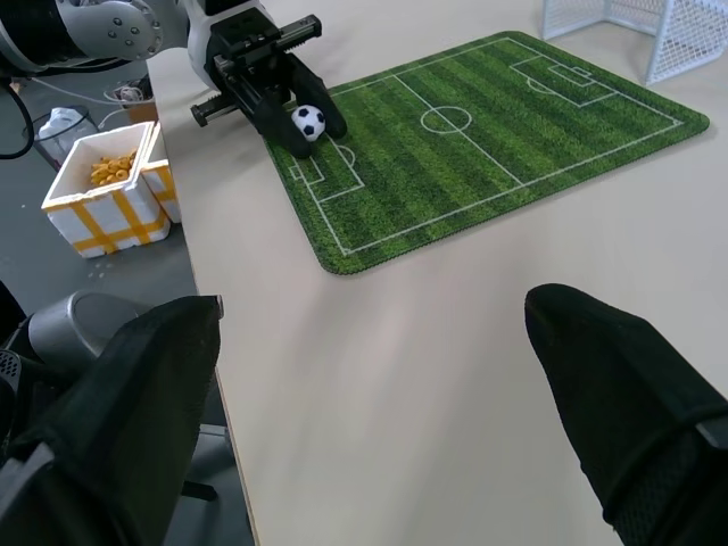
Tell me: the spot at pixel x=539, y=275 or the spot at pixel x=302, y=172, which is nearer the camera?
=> The spot at pixel x=539, y=275
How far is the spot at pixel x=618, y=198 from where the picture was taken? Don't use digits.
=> Twenty-two centimetres
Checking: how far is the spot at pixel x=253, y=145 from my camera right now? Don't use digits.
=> Thirty-two centimetres
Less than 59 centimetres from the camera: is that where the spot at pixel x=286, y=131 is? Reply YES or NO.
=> YES
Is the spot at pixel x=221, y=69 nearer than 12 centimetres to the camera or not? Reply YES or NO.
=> NO
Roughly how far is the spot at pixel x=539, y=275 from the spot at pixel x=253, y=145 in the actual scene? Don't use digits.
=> Twenty-two centimetres
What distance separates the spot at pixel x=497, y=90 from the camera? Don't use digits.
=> Thirty-one centimetres
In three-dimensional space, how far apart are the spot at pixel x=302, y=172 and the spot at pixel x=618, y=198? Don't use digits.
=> Eighteen centimetres
